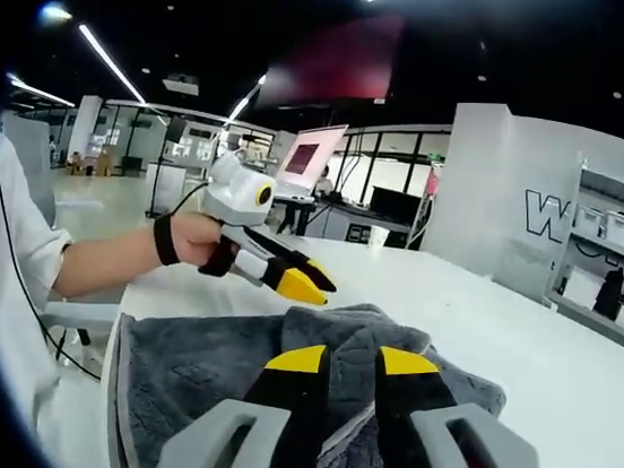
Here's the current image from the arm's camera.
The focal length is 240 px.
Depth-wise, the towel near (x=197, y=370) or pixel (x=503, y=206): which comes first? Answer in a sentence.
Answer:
The nearer to the camera, of the towel near (x=197, y=370) and pixel (x=503, y=206), is the towel near (x=197, y=370).
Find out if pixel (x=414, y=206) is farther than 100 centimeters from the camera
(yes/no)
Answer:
yes
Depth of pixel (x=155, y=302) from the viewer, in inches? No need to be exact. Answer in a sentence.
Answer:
The camera sees pixel (x=155, y=302) at a depth of 10 inches.
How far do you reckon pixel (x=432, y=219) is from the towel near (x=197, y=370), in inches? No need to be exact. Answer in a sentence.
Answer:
Measured point to point, pixel (x=432, y=219) and the towel near (x=197, y=370) are 114 inches apart.
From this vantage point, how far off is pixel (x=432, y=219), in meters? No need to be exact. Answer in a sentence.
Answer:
The depth of pixel (x=432, y=219) is 2.59 meters.
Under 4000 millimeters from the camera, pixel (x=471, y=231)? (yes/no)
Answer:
yes
